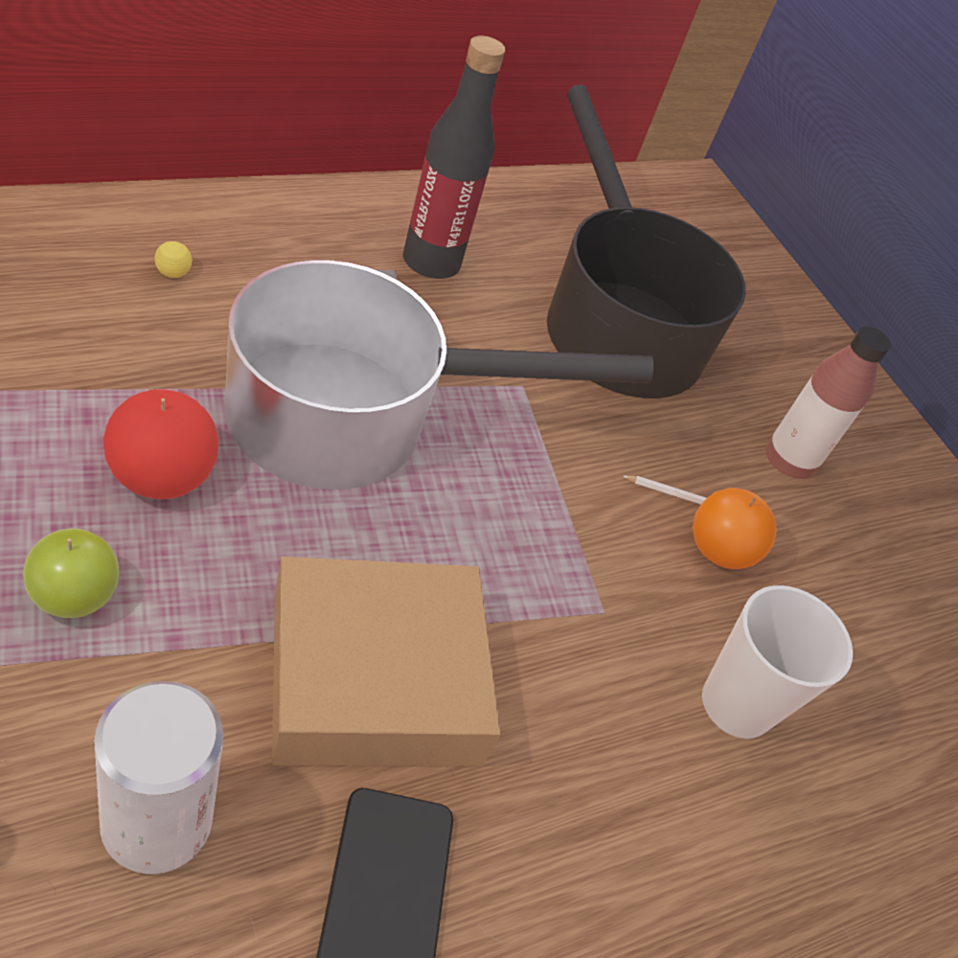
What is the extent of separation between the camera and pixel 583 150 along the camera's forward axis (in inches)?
57.62

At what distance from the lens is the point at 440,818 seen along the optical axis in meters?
0.701

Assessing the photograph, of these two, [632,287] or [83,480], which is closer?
[83,480]

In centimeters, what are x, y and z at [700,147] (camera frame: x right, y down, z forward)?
(59.0, -88.3, 286.3)

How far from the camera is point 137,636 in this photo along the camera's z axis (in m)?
0.740

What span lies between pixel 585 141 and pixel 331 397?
1.320ft

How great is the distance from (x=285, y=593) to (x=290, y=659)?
0.168ft

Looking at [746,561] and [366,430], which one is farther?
[746,561]

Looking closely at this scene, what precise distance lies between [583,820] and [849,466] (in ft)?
1.573

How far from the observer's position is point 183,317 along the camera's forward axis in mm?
946

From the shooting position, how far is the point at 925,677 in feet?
2.907

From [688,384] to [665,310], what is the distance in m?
0.112

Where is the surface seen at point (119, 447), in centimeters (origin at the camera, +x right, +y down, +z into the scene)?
(-25.6, -2.2, 76.7)

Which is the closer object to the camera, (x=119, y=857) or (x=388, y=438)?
(x=119, y=857)

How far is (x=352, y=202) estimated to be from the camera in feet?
3.639

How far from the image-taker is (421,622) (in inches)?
29.29

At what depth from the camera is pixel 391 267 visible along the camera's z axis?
3.470 feet
